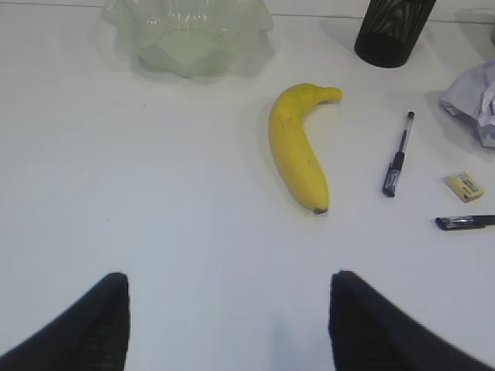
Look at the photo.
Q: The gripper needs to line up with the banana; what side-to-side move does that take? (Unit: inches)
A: right 3 inches
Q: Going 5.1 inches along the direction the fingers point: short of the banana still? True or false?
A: true
